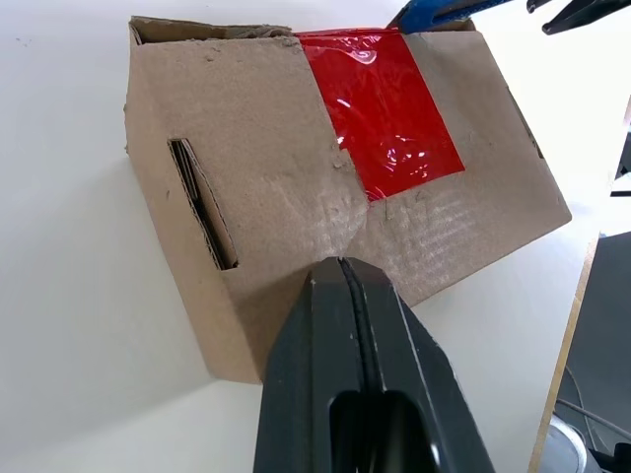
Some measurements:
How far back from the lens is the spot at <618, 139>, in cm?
30.5 cm or so.

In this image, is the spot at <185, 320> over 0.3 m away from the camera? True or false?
False

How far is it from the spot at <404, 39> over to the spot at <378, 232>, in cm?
approx 7.5 cm

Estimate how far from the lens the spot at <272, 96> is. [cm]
Its depth is about 10.7 cm.

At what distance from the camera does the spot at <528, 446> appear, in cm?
About 19.1 cm from the camera.

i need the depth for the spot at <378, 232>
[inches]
4.4 in.

